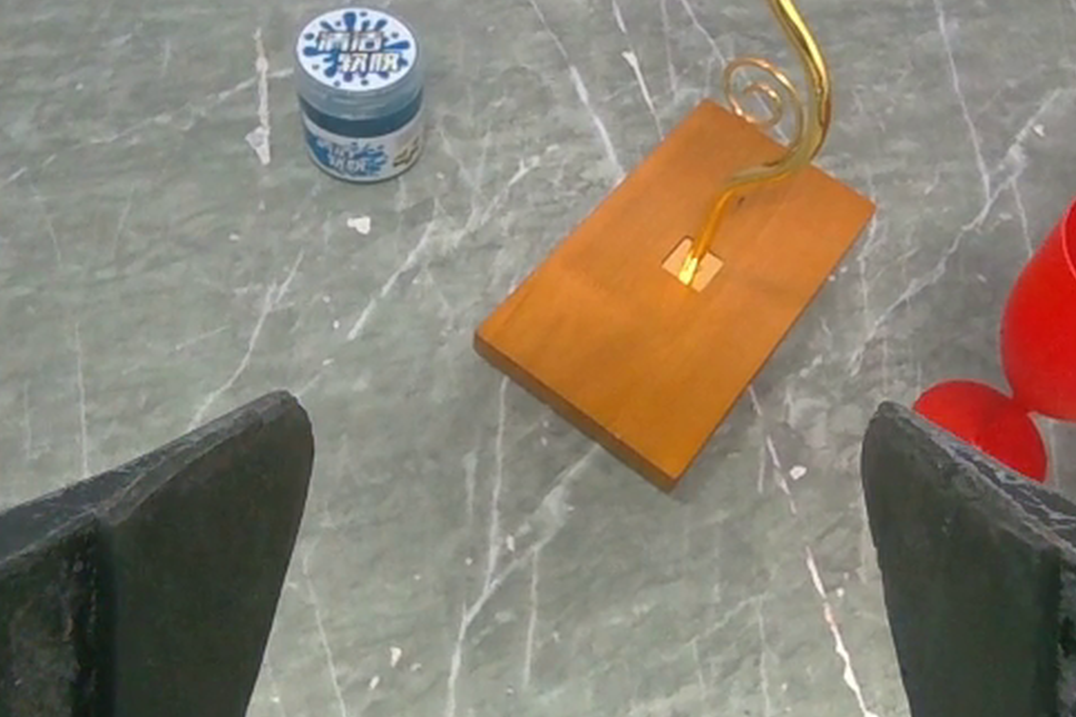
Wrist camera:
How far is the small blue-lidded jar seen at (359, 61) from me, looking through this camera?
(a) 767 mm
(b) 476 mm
b
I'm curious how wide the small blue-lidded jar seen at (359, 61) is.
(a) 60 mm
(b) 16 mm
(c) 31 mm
a
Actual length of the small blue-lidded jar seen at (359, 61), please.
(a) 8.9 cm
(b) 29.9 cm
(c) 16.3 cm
a
